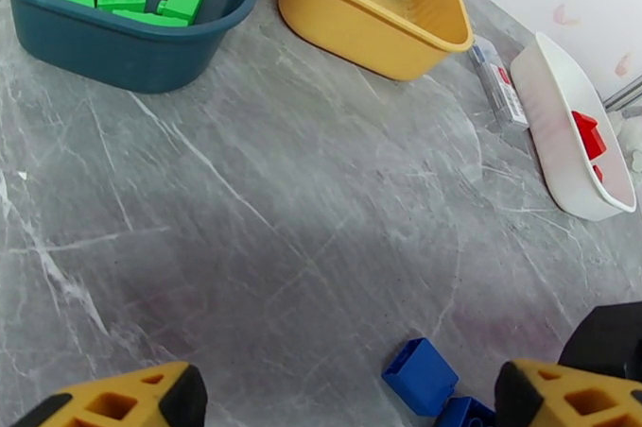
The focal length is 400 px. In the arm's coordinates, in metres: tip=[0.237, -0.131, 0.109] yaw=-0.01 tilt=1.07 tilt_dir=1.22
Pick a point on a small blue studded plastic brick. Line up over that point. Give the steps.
Small blue studded plastic brick: pixel (420, 376)
Going straight down, the gripper lands at: (243, 380)
Error right in the image ~ 0.096 m
Error up in the image ~ 0.005 m
Image right, in the arm's axes = (cos(yaw), sin(yaw)) = (cos(-0.01), sin(-0.01)) = (1.000, -0.010)
Image up, in the arm's axes = (-sin(yaw), cos(yaw)) = (0.010, 1.000)
Move = error right * image right + error up * image up = 0.096 * (1.000, -0.010) + 0.005 * (0.010, 1.000) = (0.096, 0.004) m
Target = tip + move = (0.237, -0.131) + (0.096, 0.004) = (0.333, -0.127) m
Distance to move = sqrt(0.096**2 + 0.004**2) = 0.096 m
Lined up before the move (within 0.02 m)? 0.096 >= 0.02, so no
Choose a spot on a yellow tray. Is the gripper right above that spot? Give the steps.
Yellow tray: pixel (393, 35)
Going straight down, the gripper lands at: (243, 380)
Error right in the image ~ 0.065 m
Error up in the image ~ 0.223 m
Image right, in the arm's axes = (cos(yaw), sin(yaw)) = (cos(-0.01), sin(-0.01)) = (1.000, -0.010)
Image up, in the arm's axes = (-sin(yaw), cos(yaw)) = (0.010, 1.000)
Move = error right * image right + error up * image up = 0.065 * (1.000, -0.010) + 0.223 * (0.010, 1.000) = (0.067, 0.222) m
Target = tip + move = (0.237, -0.131) + (0.067, 0.222) = (0.304, 0.091) m
Distance to move = sqrt(0.067**2 + 0.222**2) = 0.232 m
Lined up (within 0.02 m)? 0.232 >= 0.02, so no
